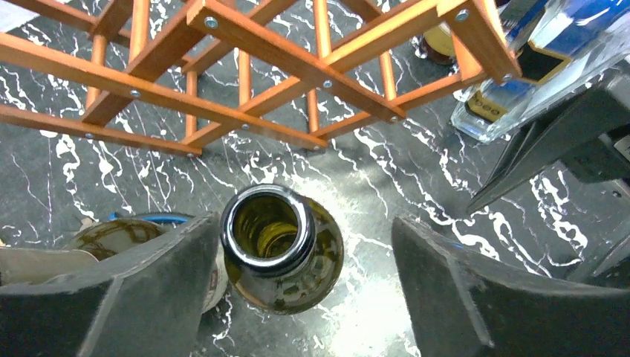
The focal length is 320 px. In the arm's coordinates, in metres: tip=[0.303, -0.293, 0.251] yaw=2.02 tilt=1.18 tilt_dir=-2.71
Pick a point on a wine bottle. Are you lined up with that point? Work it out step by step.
Wine bottle: pixel (296, 248)
Where the gripper would land if it went straight down: (304, 219)
Offset right in the image ~ -0.005 m
Offset up in the image ~ -0.019 m
Image right, in the arm's axes = (cos(yaw), sin(yaw)) = (cos(2.02), sin(2.02)) = (-0.434, 0.901)
Image up, in the arm's axes = (-sin(yaw), cos(yaw)) = (-0.901, -0.434)
Move = offset right * image right + offset up * image up = -0.005 * (-0.434, 0.901) + (-0.019) * (-0.901, -0.434) = (0.019, 0.004) m
Target = tip + move = (0.303, -0.293) + (0.019, 0.004) = (0.322, -0.289) m
Length of the move = sqrt(0.019**2 + 0.004**2) = 0.019 m
Lined up (within 0.02 m)? 0.019 < 0.02, so yes
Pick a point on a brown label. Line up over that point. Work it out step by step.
Brown label: pixel (482, 105)
Where the gripper would land if it went straight down: (304, 219)
Offset right in the image ~ 0.209 m
Offset up in the image ~ 0.164 m
Image right, in the arm's axes = (cos(yaw), sin(yaw)) = (cos(2.02), sin(2.02)) = (-0.434, 0.901)
Image up, in the arm's axes = (-sin(yaw), cos(yaw)) = (-0.901, -0.434)
Move = offset right * image right + offset up * image up = 0.209 * (-0.434, 0.901) + 0.164 * (-0.901, -0.434) = (-0.238, 0.117) m
Target = tip + move = (0.303, -0.293) + (-0.238, 0.117) = (0.065, -0.176) m
Length of the move = sqrt((-0.238)**2 + 0.117**2) = 0.265 m
Lined up to begin with (within 0.02 m)? 0.265 >= 0.02, so no
